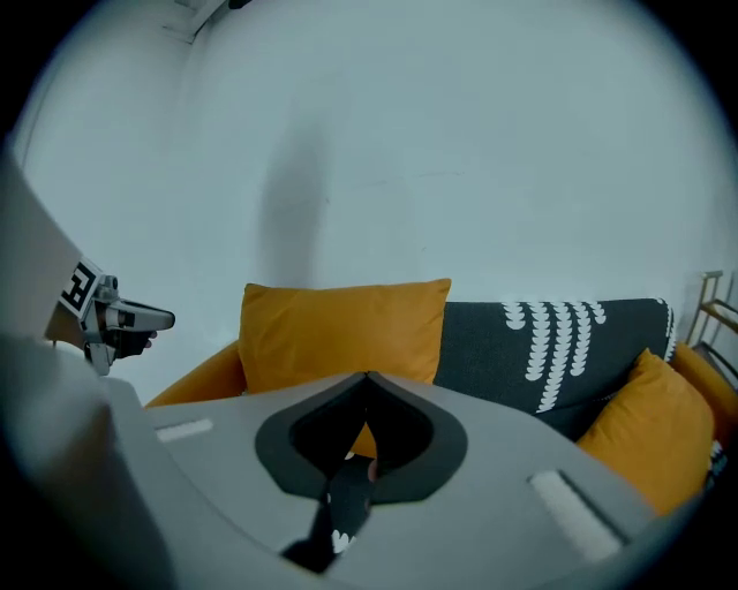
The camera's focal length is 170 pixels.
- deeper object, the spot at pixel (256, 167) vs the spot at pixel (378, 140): The spot at pixel (256, 167).
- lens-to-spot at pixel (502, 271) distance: 34 cm.
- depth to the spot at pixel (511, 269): 33 cm.
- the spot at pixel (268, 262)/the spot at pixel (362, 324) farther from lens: The spot at pixel (268, 262).
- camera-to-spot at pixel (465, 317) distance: 36 cm.
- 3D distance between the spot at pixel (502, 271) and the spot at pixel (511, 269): 2 cm.
